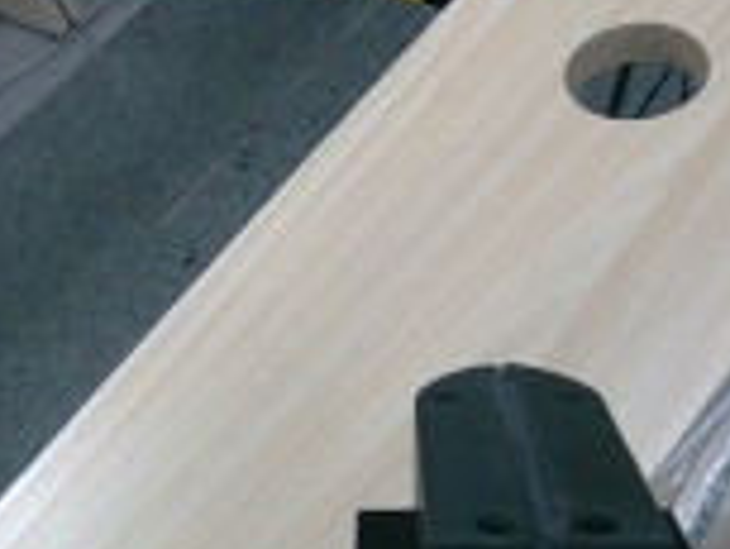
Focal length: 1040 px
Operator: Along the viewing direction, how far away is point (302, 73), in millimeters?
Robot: 1473
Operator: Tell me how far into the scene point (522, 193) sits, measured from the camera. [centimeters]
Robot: 34.6
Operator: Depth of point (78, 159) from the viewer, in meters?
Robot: 1.475
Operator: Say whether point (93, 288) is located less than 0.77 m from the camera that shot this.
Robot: nope
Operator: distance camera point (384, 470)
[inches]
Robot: 11.5
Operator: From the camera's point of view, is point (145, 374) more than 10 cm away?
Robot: yep
